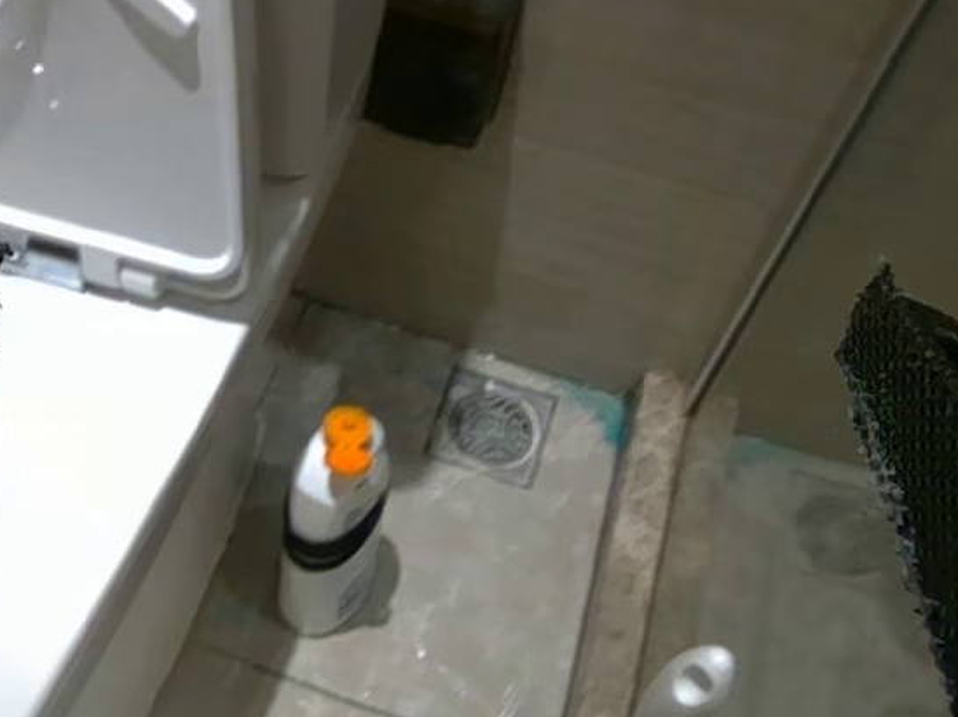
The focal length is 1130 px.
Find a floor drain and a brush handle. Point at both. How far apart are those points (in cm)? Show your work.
Floor drain: pixel (491, 423), depth ≈ 102.7 cm
Brush handle: pixel (693, 684), depth ≈ 46.6 cm
Difference across the image ≈ 7.8 cm
Depth difference = 102.7 − 46.6 = 56.1 cm
Straight-line distance = √(difference across the image² + depth difference²) = √(7.8² + 56.1²) = 56.6 cm
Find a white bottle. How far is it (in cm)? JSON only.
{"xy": [335, 506], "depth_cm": 73.4}
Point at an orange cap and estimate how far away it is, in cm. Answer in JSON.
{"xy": [351, 428], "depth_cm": 72.3}
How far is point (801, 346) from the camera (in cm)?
85.8
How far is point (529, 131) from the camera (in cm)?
83.2
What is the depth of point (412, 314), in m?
1.050
